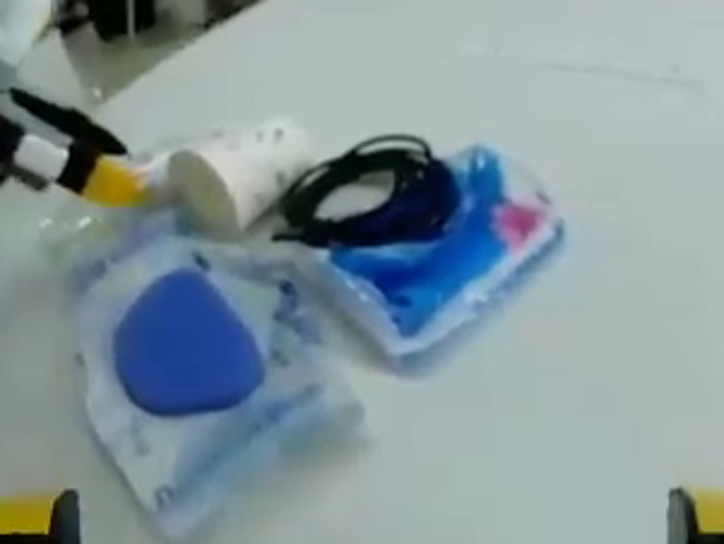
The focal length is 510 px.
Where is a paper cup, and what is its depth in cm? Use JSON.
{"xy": [227, 176], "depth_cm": 29.7}
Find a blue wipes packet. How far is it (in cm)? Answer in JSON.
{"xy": [184, 463], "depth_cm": 20.3}
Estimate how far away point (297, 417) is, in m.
0.20
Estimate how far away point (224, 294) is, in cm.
28.8
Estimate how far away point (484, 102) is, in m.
0.41
